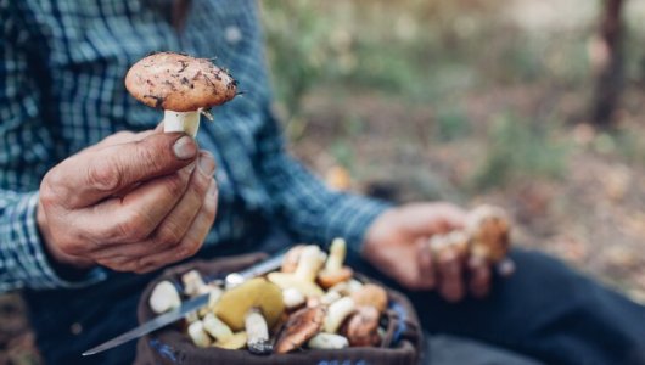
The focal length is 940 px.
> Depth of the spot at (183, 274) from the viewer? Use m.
The depth is 0.736 meters.
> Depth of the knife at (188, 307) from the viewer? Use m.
The depth is 0.688 meters.
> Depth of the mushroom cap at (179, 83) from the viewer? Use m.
The depth is 0.597 meters.
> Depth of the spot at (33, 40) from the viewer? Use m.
The depth is 0.813 meters.
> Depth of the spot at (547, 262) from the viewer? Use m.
The depth is 0.960 meters.
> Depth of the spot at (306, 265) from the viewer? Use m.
The depth is 0.746 meters.
